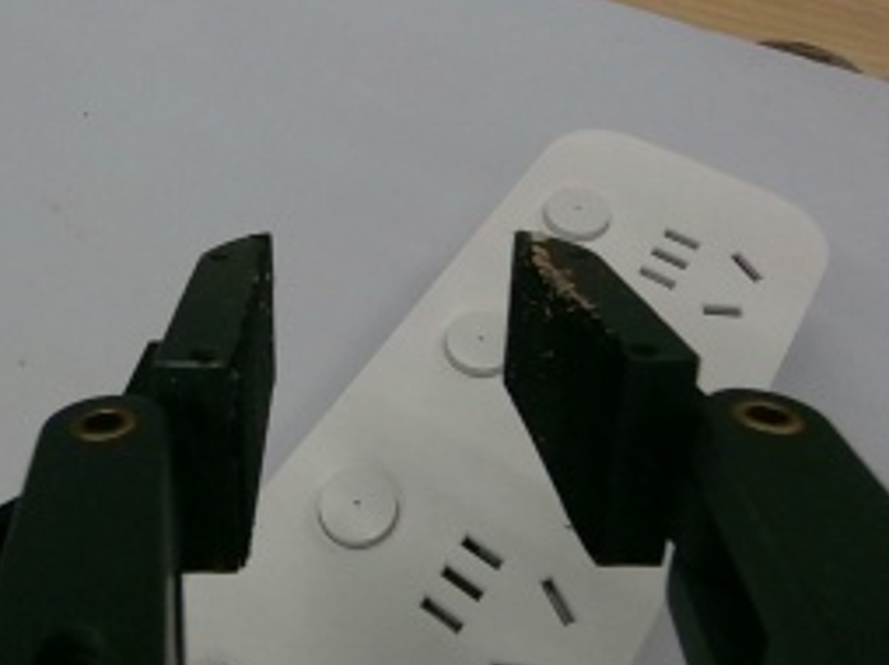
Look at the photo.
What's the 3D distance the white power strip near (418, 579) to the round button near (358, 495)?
1.8 cm
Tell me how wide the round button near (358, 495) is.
1.4 cm
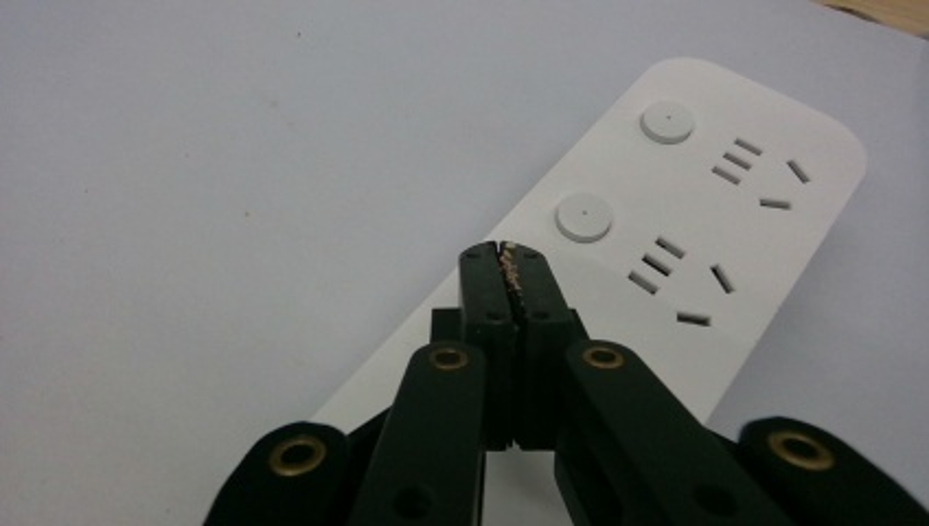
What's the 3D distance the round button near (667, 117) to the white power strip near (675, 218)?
3.4 cm
